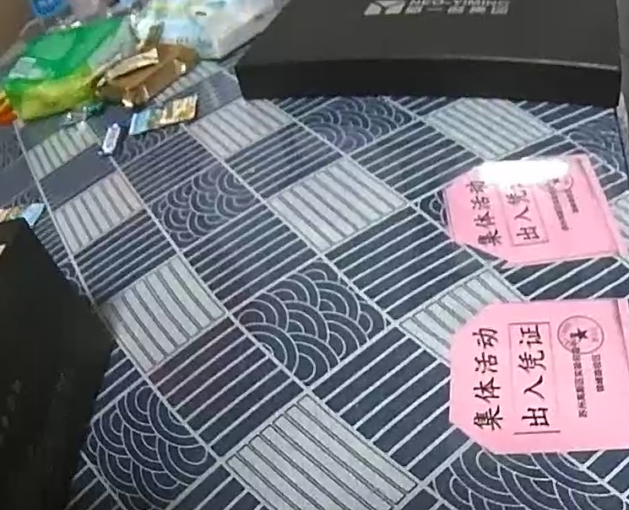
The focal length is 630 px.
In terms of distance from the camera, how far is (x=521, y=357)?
12.44 inches

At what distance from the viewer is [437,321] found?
345mm

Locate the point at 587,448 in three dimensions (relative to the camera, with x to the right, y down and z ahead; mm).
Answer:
(129, 91, 271)

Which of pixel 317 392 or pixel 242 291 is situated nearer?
pixel 317 392

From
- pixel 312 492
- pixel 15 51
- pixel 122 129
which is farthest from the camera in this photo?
pixel 15 51

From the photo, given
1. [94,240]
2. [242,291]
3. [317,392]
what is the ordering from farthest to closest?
1. [94,240]
2. [242,291]
3. [317,392]

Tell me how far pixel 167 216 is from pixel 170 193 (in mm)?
27

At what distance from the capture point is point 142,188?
20.12 inches

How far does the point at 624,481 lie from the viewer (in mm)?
255

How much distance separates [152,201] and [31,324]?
19.3 centimetres

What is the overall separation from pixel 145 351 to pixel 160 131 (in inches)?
9.82

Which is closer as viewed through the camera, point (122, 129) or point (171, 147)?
point (171, 147)

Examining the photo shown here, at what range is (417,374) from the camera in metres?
0.326

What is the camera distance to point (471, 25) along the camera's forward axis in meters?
0.501

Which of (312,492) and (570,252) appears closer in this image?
(312,492)

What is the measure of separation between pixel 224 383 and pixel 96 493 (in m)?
0.099

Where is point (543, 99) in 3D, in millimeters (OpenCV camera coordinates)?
(172, -128, 465)

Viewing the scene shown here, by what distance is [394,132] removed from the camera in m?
0.475

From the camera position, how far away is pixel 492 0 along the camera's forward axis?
53.0cm

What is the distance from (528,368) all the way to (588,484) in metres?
0.071

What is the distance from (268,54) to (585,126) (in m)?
0.272

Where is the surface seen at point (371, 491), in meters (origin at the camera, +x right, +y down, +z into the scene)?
(0.025, 0.113, 0.288)

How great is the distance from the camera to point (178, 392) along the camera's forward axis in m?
0.359
